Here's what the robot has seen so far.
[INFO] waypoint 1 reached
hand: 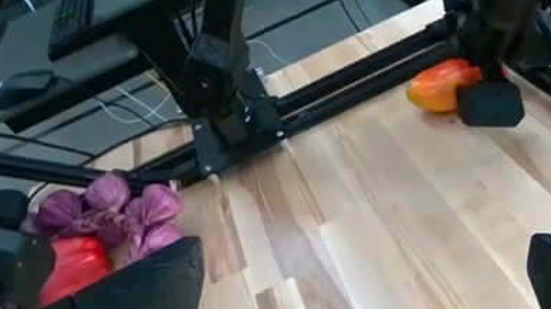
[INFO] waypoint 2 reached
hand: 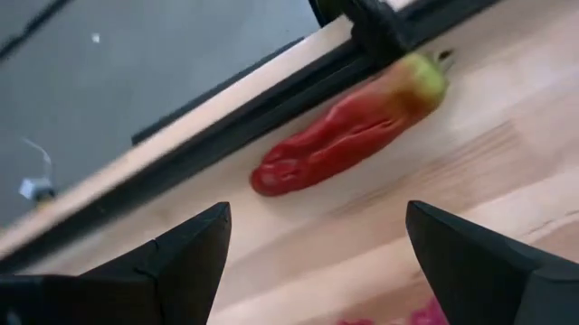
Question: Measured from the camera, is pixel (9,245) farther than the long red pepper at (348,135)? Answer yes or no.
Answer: Yes

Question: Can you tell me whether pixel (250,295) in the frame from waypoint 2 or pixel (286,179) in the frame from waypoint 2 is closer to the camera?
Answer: Pixel (286,179) in the frame from waypoint 2

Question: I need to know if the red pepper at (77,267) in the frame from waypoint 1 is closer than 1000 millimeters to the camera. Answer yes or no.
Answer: Yes

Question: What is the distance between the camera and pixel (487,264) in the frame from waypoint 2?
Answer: 68 millimeters

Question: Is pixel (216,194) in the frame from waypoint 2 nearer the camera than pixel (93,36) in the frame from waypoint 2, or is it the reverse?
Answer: Pixel (216,194) in the frame from waypoint 2

